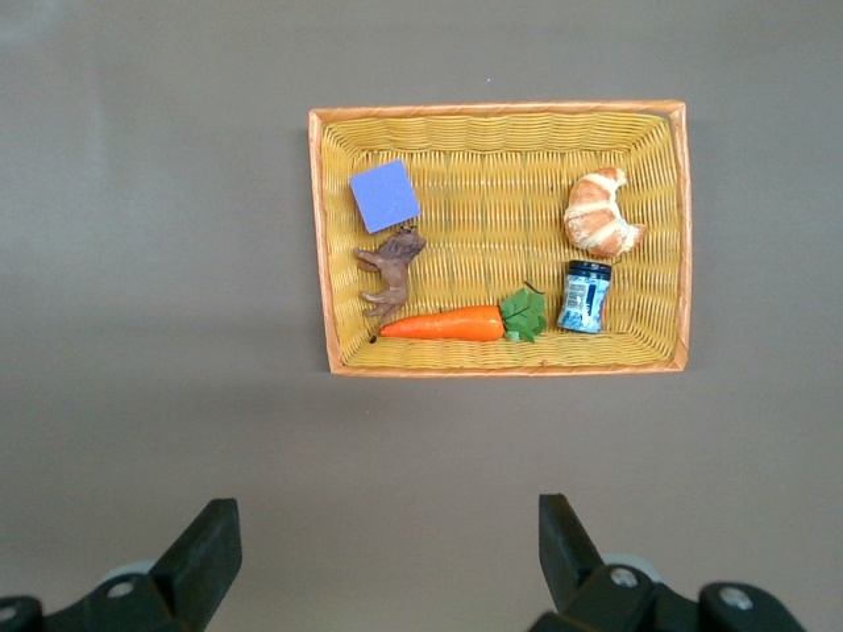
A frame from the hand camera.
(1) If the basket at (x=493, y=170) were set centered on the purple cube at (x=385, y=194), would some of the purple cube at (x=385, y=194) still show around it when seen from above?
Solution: no
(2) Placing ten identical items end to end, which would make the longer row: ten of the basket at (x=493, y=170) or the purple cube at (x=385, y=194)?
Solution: the basket
